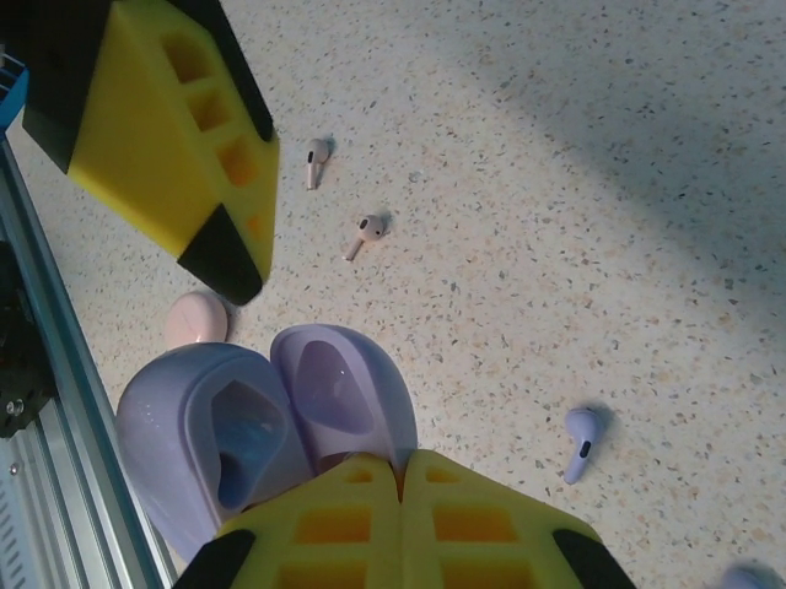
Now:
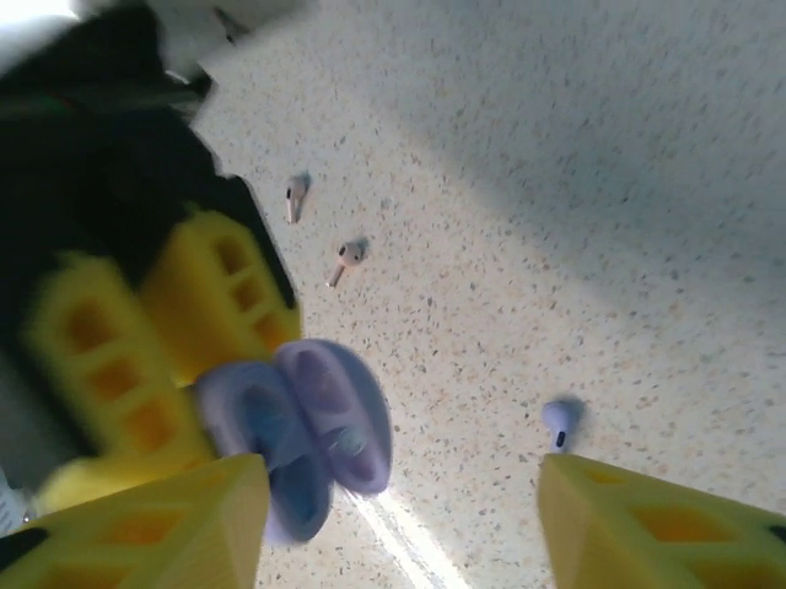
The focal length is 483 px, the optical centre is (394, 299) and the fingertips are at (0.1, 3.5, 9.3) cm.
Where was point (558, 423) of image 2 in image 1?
[583, 432]
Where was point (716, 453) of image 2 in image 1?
[756, 482]
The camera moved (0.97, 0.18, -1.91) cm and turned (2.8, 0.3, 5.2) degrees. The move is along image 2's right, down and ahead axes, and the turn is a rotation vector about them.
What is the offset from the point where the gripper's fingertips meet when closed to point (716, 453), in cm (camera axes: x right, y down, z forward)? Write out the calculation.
In image 1: (756, 482)
Lens distortion: small
Corrected for the turn = (756, 482) rotated by (-2.8, -0.3, -5.2) degrees = (775, 474)
Parallax in x = 775 - 716 = 59 px
Pixels from centre = 775 - 394 = 381 px
Depth = (focal length * move right - pixels from centre * move ahead) / parallax = (483 * 0.97 - 381 * (-1.91)) / 59 = (468.51 - (-727.71)) / 59 = 1196.22 / 59 = 20.3 cm
Right of the camera ≈ 13.7 cm
Down from the camera ≈ 6.6 cm
From the fingertips = (right, down, depth) - fingertips = (13.7, 6.6, 20.3) - (0.1, 3.5, 9.3) = (13.6, 3.1, 11.0) cm
Would closing now pinch that exact spot? no
